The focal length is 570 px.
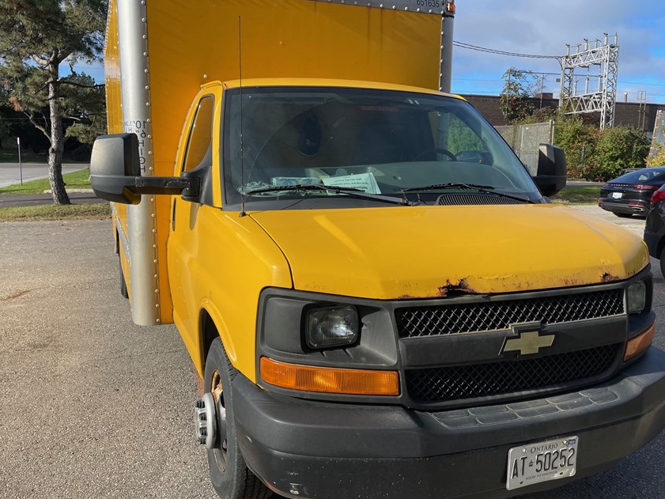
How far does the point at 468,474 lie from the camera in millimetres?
2076

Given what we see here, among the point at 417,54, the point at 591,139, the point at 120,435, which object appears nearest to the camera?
the point at 120,435

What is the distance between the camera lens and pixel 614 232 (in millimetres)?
2767

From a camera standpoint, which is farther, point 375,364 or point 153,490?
point 153,490

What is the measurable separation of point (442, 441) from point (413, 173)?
1.63 meters

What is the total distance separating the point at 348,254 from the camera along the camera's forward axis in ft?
7.14

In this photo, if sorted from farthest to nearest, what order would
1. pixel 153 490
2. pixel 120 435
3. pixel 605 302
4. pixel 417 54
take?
pixel 417 54 → pixel 120 435 → pixel 153 490 → pixel 605 302

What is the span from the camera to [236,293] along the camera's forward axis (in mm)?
2384

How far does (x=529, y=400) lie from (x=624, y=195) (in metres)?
14.1

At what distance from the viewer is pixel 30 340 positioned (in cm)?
537

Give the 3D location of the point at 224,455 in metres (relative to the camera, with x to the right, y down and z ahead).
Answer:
(-0.52, 1.00, 2.81)

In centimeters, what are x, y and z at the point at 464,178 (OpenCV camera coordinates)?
(75, -41, 324)

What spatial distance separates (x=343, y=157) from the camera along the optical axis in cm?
332

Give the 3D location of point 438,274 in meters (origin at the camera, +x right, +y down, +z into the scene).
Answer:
(0.40, 0.09, 2.14)

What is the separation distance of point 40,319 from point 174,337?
163cm

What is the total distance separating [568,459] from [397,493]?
2.37 feet

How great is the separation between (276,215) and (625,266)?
1549 mm

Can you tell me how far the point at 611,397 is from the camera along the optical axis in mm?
2347

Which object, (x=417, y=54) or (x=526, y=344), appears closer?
(x=526, y=344)

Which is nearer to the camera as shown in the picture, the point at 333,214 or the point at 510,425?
the point at 510,425

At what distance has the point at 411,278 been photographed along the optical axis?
6.89ft

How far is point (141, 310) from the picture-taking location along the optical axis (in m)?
4.24

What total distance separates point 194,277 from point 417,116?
1.73 m
